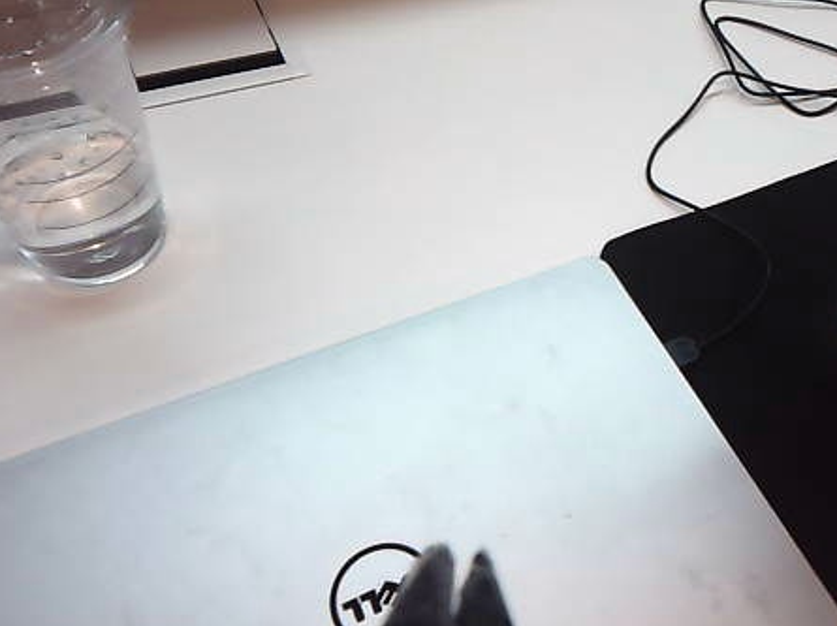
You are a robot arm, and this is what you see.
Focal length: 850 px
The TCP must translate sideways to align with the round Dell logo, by six centimetres left.
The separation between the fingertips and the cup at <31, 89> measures thirty-one centimetres.
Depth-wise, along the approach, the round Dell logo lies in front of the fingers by sixteen centimetres.
